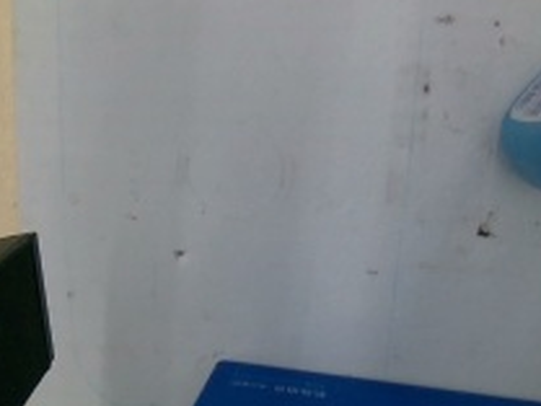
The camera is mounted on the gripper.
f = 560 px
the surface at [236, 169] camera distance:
0.288 meters.
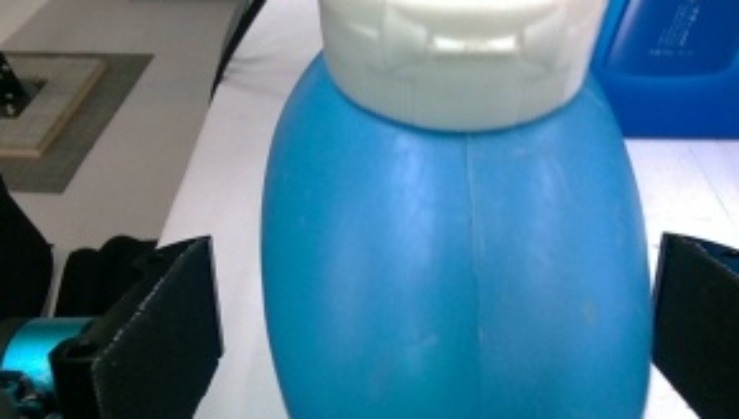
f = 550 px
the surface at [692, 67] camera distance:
0.292 meters.
